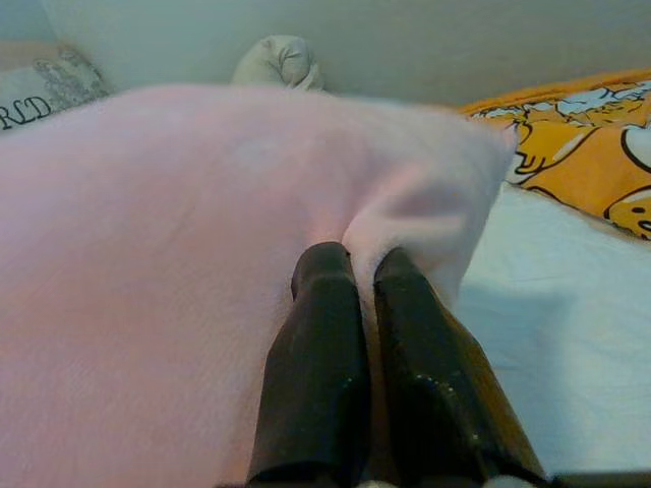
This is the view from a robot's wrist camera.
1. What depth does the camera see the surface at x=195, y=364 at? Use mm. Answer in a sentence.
The distance between the lens and the surface at x=195, y=364 is 82 mm.
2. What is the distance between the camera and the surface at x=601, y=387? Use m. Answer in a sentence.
Relative to the camera, the surface at x=601, y=387 sits at a depth of 0.304 m.
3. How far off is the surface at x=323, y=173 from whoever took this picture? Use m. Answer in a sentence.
The distance from the camera to the surface at x=323, y=173 is 0.125 m.
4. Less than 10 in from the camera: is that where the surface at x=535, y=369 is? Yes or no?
no
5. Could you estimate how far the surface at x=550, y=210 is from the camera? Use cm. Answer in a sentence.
The depth of the surface at x=550, y=210 is 55.3 cm.
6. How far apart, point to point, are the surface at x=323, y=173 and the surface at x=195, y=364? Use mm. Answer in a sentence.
The 3D distance between the surface at x=323, y=173 and the surface at x=195, y=364 comes to 67 mm.
